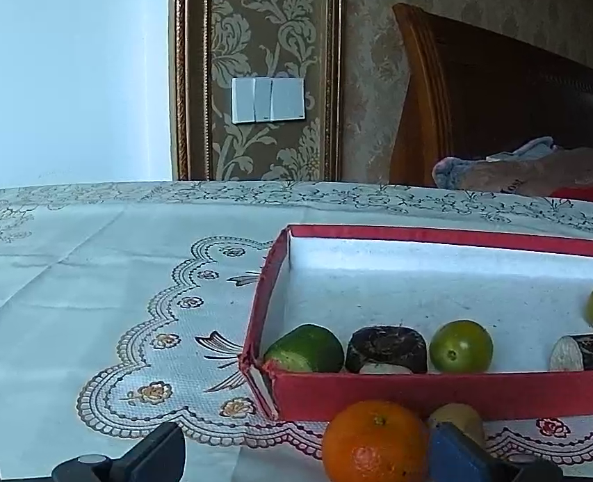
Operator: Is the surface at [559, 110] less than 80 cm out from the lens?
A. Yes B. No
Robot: B.
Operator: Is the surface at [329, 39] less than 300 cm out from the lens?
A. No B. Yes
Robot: B.
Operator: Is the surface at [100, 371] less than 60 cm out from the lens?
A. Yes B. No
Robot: A.
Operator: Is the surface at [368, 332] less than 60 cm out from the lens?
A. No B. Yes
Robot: B.
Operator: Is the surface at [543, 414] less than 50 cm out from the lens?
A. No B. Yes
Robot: B.
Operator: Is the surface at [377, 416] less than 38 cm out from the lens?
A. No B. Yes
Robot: B.
